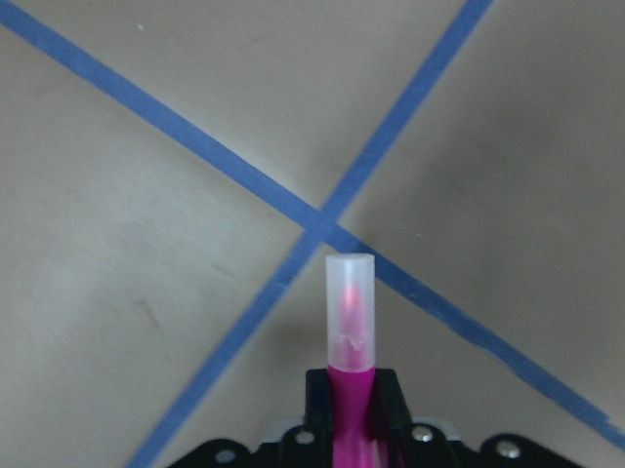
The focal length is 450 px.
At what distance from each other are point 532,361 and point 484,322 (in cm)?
3.2

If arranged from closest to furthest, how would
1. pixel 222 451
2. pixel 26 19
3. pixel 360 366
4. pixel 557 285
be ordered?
1. pixel 222 451
2. pixel 360 366
3. pixel 26 19
4. pixel 557 285

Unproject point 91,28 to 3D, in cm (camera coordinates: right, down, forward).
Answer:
(-9.3, -8.6, 18.8)

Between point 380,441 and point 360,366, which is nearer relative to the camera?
point 380,441

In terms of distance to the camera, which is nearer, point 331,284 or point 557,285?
point 331,284

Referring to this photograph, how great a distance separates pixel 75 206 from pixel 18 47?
0.226 feet

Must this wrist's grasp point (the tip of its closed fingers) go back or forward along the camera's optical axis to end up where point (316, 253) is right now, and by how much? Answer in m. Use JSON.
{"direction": "forward", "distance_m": 0.044}

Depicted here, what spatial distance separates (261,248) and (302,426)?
0.097 metres

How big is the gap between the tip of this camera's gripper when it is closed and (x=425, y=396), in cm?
7.2

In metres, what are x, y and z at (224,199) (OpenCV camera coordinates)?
(-0.040, -0.016, 0.199)

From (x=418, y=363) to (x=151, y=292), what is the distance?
0.127 meters

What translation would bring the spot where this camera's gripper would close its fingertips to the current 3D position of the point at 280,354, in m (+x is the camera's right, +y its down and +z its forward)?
(-0.028, -0.003, 0.049)

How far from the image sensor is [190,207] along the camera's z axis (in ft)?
0.651

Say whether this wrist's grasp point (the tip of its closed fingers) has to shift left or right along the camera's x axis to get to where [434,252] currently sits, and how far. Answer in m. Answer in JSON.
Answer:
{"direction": "right", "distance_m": 0.042}

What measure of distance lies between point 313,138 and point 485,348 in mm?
127

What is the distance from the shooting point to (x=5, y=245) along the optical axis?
0.195 m

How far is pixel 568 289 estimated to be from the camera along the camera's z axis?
215 mm

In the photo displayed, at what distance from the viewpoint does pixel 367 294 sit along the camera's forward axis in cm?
14.3

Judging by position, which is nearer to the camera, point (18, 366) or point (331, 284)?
point (331, 284)

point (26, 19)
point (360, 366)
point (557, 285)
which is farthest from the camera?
point (557, 285)

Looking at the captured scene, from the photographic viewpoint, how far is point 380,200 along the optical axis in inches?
8.03

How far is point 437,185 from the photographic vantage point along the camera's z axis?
20.5 centimetres

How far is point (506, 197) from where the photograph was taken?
0.682 ft

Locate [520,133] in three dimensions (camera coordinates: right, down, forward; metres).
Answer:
(0.093, -0.047, 0.205)

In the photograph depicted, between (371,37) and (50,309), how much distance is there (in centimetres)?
18.4

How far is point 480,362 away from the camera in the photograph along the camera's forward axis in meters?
0.216

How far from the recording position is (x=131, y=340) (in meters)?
0.203
